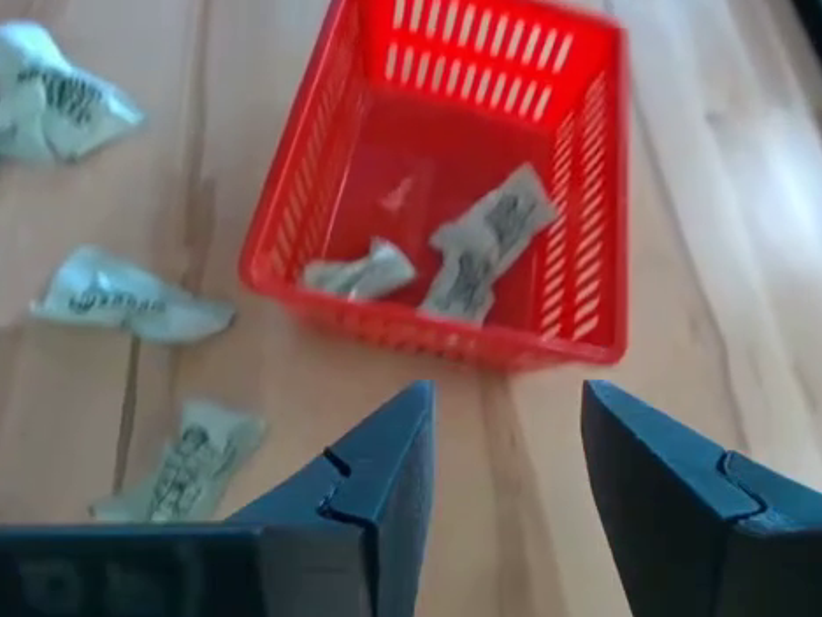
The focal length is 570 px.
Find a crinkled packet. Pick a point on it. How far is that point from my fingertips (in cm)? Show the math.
Where the fingertips would meet: at (522, 411), depth ≈ 10.9 cm
Crinkled packet: at (106, 292), depth ≈ 19.2 cm
Ahead = object depth - fingertip depth = 19.2 - 10.9 = 8.3 cm
Right of the fingertips ≈ -13.2 cm
Down from the fingertips ≈ -2.6 cm
Straight-line distance = √(ahead² + right² + down²) = √(8.3² + (-13.2)² + (-2.6)²) = 15.8 cm
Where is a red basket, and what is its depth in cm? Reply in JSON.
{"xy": [461, 88], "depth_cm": 25.9}
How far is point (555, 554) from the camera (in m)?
0.20
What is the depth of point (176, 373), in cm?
19.3
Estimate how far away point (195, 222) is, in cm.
21.6
